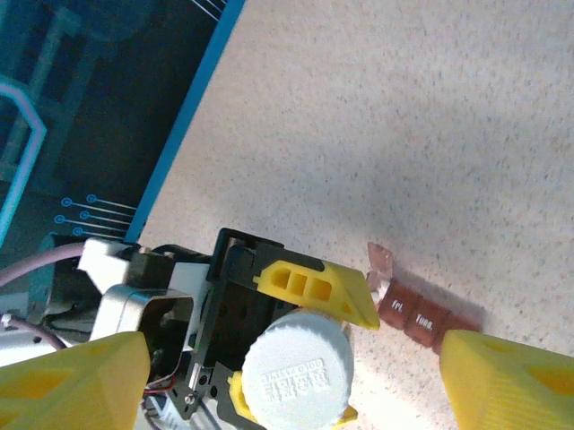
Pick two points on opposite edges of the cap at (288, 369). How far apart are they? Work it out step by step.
True size: about 4.1 cm
Edges: (242, 369), (352, 369)
Apparent size = 352 - 242 = 110 px
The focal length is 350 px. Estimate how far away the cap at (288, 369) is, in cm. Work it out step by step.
Distance from the camera = focal length * true size / apparent size = 350 * 4.1 / 110 = 13.0 cm
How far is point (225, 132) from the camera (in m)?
0.603
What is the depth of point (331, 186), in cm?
44.2
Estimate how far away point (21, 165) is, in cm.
58.7
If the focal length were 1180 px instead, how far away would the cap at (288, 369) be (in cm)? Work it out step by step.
Distance from the camera = focal length * true size / apparent size = 1180 * 4.1 / 110 = 44.0 cm
